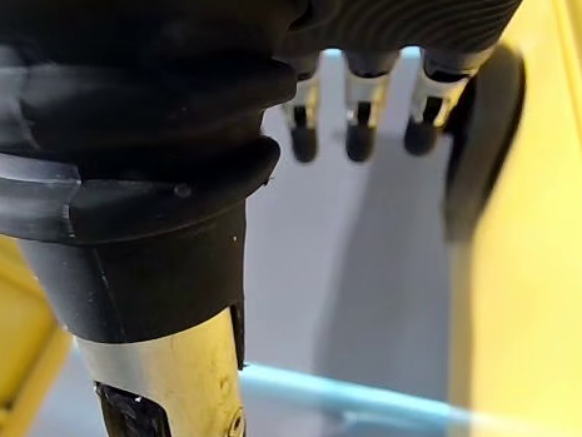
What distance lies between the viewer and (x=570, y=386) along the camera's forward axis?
17.5 centimetres

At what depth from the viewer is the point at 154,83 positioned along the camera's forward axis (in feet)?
0.166

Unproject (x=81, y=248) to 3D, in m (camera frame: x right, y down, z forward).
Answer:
(-0.033, 0.005, 0.062)

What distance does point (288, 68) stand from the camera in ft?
0.220

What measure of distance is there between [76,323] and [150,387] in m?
0.020

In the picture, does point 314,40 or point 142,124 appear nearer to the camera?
point 142,124

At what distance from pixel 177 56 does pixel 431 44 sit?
72mm

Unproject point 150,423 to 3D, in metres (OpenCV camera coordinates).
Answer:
(-0.030, 0.044, 0.084)

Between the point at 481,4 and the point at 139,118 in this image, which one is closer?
the point at 139,118

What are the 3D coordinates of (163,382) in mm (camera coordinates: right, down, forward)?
(-26, 34, 80)

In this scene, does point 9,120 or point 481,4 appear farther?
point 481,4

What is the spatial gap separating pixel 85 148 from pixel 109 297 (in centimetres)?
2.8

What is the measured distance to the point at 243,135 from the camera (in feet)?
0.215

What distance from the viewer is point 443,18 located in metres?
0.085

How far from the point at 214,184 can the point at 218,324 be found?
0.034 meters

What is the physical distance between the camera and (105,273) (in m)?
0.066

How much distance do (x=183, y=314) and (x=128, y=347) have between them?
1.2cm

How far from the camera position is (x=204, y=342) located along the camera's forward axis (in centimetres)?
8.0

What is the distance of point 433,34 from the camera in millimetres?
91

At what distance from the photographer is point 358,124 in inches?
6.57

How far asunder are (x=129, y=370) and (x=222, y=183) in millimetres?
44
